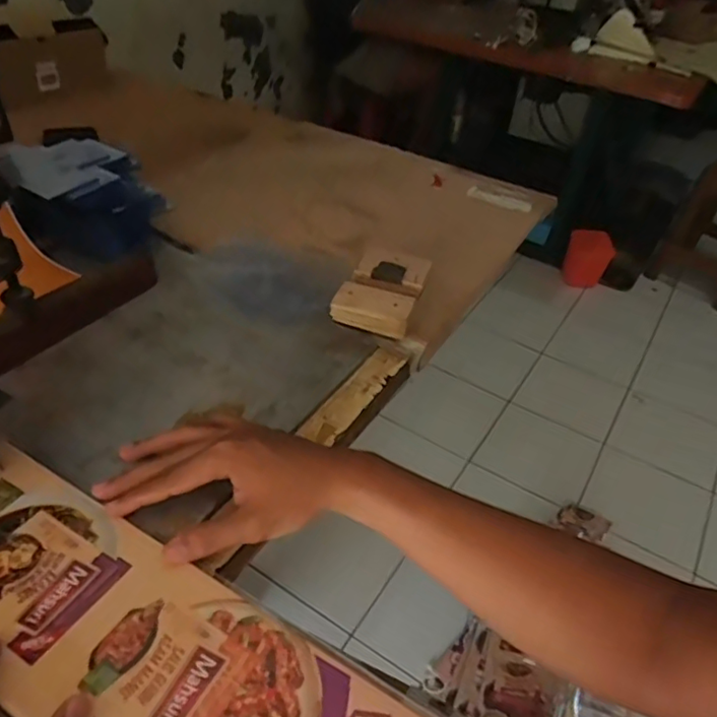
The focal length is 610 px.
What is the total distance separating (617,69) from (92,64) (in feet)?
6.36

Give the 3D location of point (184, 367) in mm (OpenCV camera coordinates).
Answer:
(-166, 8, 576)

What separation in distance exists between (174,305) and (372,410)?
9.90 inches

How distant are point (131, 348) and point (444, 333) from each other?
0.33 meters

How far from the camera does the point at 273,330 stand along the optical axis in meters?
0.64

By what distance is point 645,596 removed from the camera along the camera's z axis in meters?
0.40

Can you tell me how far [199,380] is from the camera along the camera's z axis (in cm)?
56.5

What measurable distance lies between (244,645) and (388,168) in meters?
0.76

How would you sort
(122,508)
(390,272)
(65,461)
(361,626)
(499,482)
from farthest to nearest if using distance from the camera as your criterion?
(499,482) → (361,626) → (390,272) → (65,461) → (122,508)

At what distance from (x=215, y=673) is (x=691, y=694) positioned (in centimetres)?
28.9

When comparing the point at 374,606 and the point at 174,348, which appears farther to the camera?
the point at 374,606

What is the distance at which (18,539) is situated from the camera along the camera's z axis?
42.1cm

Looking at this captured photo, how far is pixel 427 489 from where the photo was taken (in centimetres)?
45.7

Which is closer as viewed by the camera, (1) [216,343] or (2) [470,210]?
(1) [216,343]

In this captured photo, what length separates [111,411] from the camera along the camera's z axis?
527 millimetres

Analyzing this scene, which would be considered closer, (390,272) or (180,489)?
(180,489)

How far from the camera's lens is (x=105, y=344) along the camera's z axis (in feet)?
1.94

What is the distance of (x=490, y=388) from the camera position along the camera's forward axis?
208.2cm

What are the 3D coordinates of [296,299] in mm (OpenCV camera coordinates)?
(-70, -67, 680)

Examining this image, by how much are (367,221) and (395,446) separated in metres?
1.08

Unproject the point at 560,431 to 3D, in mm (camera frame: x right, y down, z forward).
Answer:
(624, 225, 1872)

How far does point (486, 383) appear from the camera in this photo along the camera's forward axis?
2.11 meters

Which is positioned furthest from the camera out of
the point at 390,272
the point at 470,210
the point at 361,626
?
the point at 361,626
